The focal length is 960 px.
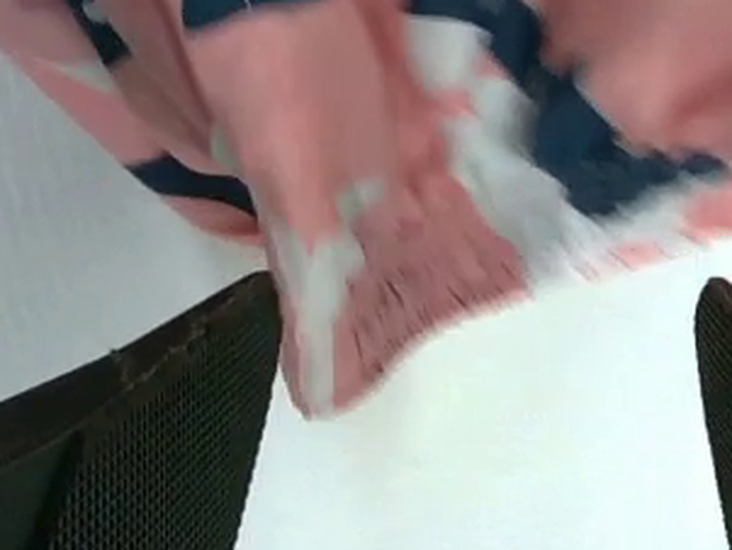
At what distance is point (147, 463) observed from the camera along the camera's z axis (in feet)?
0.343

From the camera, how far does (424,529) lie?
12.76 inches

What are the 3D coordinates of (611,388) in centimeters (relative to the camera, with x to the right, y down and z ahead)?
(8.2, 3.8, 31.7)

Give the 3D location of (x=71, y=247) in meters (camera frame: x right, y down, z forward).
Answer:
(-0.061, -0.006, 0.212)

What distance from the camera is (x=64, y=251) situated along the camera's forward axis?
0.213 m

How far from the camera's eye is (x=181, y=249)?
0.730 ft

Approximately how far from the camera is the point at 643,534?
1.272 ft

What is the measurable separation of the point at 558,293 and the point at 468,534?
0.341ft

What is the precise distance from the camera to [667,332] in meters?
0.310

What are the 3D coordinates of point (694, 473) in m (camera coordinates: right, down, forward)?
(0.130, 0.079, 0.373)

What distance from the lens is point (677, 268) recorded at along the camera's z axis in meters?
0.290

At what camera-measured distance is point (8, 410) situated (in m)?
0.100

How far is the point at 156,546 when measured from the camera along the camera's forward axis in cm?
10.8

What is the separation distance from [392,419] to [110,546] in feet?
0.627
